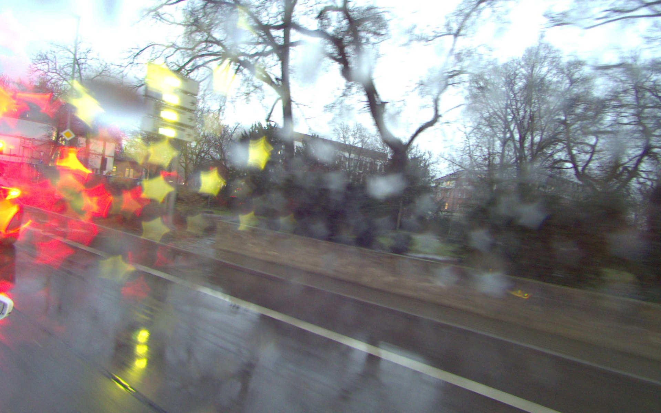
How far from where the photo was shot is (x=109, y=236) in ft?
36.3

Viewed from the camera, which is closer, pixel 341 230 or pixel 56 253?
pixel 56 253

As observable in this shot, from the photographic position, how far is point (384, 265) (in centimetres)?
707

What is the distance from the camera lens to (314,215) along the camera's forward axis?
9.38 m

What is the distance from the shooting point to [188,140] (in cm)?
1240

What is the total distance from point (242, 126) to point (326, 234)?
6.17 meters

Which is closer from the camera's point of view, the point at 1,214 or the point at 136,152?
the point at 1,214

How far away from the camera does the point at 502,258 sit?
24.1ft

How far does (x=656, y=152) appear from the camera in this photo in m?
6.98

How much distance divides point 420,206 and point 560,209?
121 feet

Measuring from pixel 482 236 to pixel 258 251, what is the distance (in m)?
5.53

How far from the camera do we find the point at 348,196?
32.0 ft

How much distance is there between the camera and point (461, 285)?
6248mm

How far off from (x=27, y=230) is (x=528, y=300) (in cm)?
961

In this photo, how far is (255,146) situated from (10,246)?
91.7 ft

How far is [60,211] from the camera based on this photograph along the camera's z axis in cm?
1465

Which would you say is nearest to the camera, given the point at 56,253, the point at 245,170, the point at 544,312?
the point at 544,312

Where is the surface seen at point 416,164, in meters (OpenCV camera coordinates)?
(11.11, -6.46, 44.57)

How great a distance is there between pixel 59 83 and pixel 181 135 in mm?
8092

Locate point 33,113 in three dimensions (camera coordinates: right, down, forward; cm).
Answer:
(-1317, -433, 1497)

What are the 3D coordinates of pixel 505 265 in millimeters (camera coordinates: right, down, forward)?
(3896, 1088, 7646)

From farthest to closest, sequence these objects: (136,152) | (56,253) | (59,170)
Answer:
(59,170) → (136,152) → (56,253)

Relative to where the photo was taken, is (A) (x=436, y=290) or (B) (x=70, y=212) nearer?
(A) (x=436, y=290)
